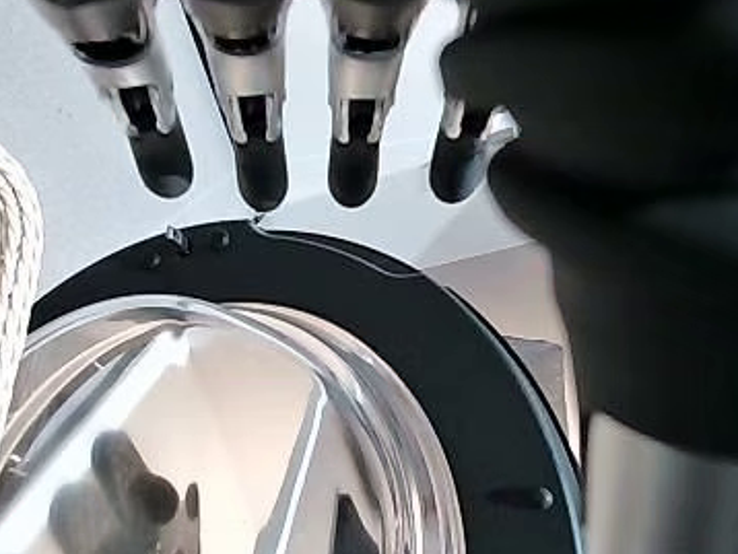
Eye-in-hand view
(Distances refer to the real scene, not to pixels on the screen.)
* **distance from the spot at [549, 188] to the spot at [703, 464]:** 3.3 cm
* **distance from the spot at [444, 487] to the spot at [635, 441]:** 27.3 cm
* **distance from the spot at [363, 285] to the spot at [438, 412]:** 9.6 cm
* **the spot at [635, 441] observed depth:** 7.4 cm
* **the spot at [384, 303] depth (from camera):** 40.0 cm
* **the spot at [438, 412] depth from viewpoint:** 35.5 cm
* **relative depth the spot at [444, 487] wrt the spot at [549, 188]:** 26.4 cm
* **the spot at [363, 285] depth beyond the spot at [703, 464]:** 33.8 cm
